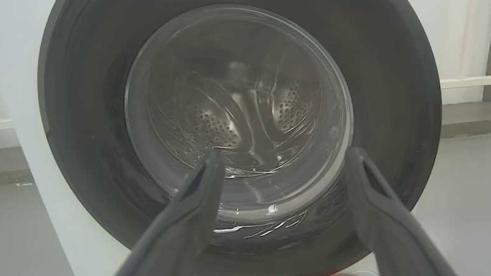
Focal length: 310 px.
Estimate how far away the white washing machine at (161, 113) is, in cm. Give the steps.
Physical size: about 52.3 cm
Opposite edges: (10, 113), (439, 113)
Size in pixels = 439 - 10 = 429 px
Distance from the camera = focal length * physical size / size in pixels = 310 * 52.3 / 429 = 37.8 cm
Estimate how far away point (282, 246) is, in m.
0.44
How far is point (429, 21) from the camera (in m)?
0.43
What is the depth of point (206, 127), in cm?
46.9
